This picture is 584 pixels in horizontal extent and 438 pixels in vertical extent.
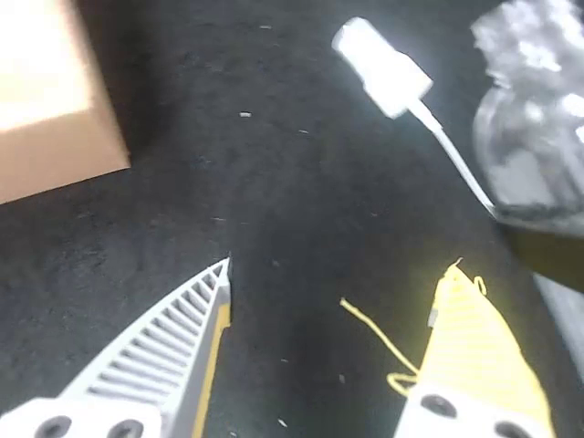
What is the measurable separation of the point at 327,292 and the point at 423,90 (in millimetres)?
110

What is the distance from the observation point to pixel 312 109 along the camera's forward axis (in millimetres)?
193

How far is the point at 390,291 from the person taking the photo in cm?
17.4

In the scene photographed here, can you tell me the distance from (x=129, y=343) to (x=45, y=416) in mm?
23

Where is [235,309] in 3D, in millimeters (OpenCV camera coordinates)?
(-18, 38, 164)

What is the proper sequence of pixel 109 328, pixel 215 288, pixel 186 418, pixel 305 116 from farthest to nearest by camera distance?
pixel 305 116
pixel 109 328
pixel 215 288
pixel 186 418

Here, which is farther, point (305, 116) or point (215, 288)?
point (305, 116)

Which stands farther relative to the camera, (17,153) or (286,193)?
(286,193)

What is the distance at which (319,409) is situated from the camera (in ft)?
0.517

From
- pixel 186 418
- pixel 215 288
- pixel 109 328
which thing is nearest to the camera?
pixel 186 418

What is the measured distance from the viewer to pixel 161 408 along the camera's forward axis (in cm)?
7.6

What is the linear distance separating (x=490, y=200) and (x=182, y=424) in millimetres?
167

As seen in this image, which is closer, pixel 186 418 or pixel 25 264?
pixel 186 418

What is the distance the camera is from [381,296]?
0.567ft

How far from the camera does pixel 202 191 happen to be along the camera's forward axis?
0.576ft

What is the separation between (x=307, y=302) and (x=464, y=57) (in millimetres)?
148

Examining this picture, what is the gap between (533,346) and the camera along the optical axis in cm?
17.6

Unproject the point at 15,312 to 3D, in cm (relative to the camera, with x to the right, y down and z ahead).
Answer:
(-9.8, 3.7, 15.4)

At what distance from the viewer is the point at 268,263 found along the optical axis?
170 mm

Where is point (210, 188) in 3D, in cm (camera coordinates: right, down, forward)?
(-3.0, -1.0, 17.6)

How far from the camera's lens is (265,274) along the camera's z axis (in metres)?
0.169

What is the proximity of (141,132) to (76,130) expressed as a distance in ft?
0.162

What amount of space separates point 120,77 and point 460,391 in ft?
0.580
